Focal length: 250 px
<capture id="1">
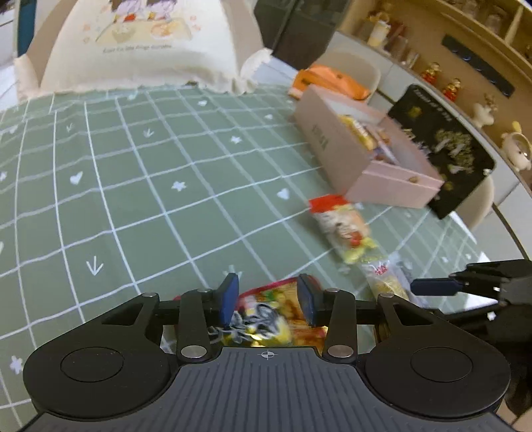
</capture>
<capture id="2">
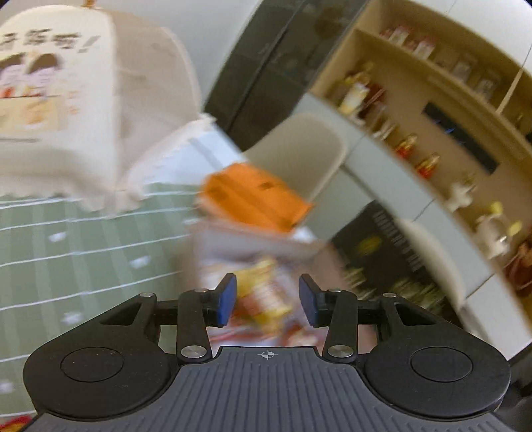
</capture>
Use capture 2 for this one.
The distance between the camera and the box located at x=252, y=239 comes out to 29.7 cm.
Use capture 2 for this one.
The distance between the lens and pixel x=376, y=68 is 113.8 cm.
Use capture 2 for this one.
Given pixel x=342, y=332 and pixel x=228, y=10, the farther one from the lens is pixel x=228, y=10.
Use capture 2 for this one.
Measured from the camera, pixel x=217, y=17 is 131.4 cm away.
